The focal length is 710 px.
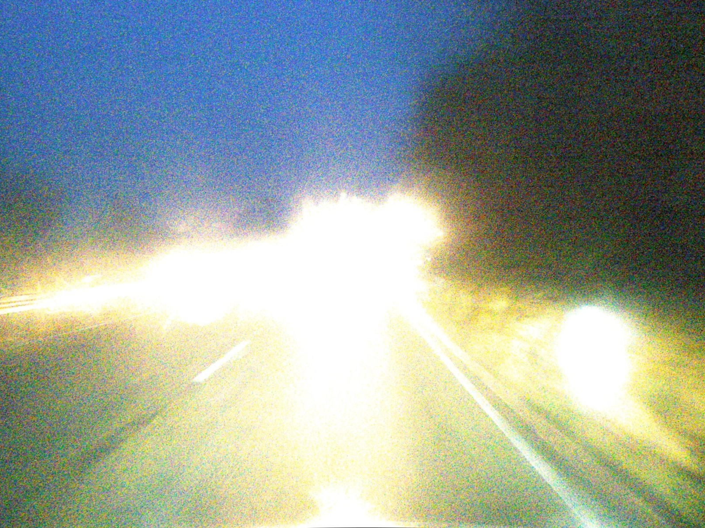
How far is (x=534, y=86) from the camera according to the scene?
623 inches

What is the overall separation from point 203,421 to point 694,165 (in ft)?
25.1

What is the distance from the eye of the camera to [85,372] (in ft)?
30.6

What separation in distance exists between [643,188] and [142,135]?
691 inches

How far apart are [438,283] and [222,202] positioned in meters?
8.82

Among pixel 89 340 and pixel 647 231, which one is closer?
pixel 647 231

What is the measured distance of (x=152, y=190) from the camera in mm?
24726

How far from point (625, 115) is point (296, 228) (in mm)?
41132

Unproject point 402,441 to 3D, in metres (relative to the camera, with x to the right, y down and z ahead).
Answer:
(0.47, 1.56, 6.58)

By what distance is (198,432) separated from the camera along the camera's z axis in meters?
6.28

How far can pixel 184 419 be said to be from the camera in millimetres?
6798

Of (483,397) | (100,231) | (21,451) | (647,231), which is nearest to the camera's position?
(21,451)

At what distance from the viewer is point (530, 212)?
1948cm

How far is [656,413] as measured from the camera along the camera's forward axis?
585 centimetres

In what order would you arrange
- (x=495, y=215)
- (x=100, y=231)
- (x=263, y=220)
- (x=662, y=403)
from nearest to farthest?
(x=662, y=403) → (x=495, y=215) → (x=100, y=231) → (x=263, y=220)

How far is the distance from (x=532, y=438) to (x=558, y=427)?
400mm

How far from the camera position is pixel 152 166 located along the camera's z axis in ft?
81.1

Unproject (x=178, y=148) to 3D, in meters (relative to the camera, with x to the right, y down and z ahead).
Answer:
(-6.05, -3.83, 24.74)

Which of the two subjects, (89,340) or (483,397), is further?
(89,340)

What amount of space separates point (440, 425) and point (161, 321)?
19498 mm

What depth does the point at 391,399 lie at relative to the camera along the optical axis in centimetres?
792

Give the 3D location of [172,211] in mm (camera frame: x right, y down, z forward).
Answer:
(-6266, -1752, 24921)

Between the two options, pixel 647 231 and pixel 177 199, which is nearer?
pixel 647 231
